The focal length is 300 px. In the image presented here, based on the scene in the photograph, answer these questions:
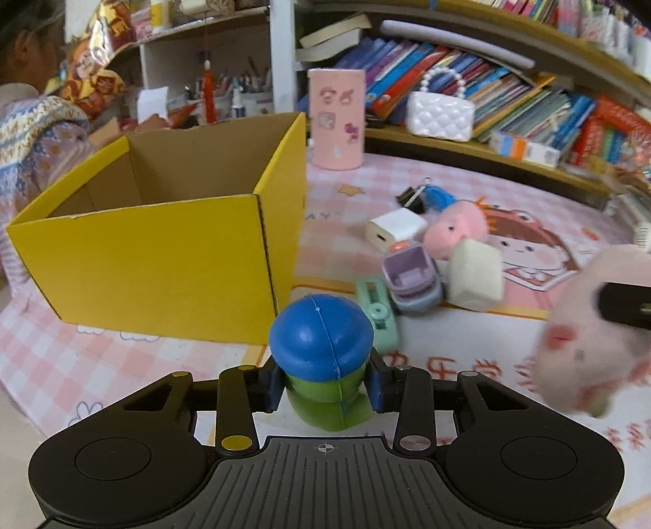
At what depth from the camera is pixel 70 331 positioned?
0.210 metres

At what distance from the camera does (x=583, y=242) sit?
0.333 meters

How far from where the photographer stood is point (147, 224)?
0.140m

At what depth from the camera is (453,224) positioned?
262 millimetres

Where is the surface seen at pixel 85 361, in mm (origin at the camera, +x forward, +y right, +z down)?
(189, -204, 68)

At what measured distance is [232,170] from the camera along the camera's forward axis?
1.060ft

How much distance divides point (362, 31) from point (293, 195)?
46.2cm

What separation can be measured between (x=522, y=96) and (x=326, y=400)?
0.645 meters

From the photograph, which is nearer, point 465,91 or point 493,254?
point 493,254

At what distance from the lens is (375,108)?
53.3cm

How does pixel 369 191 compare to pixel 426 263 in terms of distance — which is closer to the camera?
pixel 426 263

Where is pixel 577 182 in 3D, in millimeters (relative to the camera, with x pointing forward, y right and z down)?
(444, 514, -202)

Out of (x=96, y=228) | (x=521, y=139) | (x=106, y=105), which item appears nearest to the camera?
(x=96, y=228)

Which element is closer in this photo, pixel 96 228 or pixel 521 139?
pixel 96 228

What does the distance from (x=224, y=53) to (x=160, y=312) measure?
34.30 inches

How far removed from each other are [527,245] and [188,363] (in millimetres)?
382

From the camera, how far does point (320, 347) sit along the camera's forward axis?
0.323 ft

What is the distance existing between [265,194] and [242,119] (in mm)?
203

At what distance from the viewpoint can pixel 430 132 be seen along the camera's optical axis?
19.13 inches

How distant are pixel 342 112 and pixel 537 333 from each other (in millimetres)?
374

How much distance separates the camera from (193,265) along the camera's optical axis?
0.159m

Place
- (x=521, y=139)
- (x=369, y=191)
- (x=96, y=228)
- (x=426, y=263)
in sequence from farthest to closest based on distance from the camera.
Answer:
(x=521, y=139), (x=369, y=191), (x=426, y=263), (x=96, y=228)

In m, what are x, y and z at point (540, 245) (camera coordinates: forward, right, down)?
(0.318, 0.272, -0.044)
